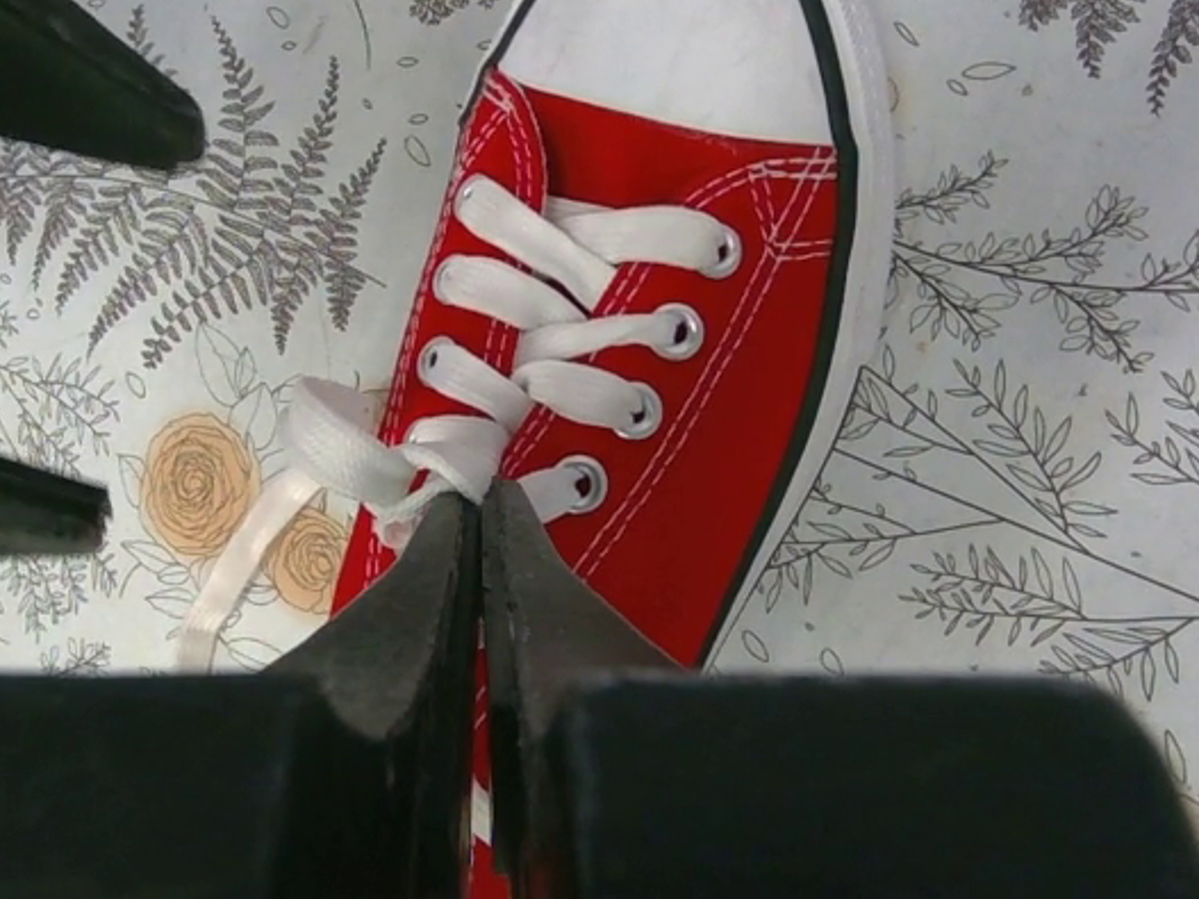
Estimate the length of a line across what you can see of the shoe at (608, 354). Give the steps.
Real size ≈ 8.4 cm
Opposite edges: (431, 253), (814, 472)
Apparent size = √((814 - 431)² + (472 - 253)²) = 441 px
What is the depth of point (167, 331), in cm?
27.5
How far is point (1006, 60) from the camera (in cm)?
19.5
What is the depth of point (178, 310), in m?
0.274
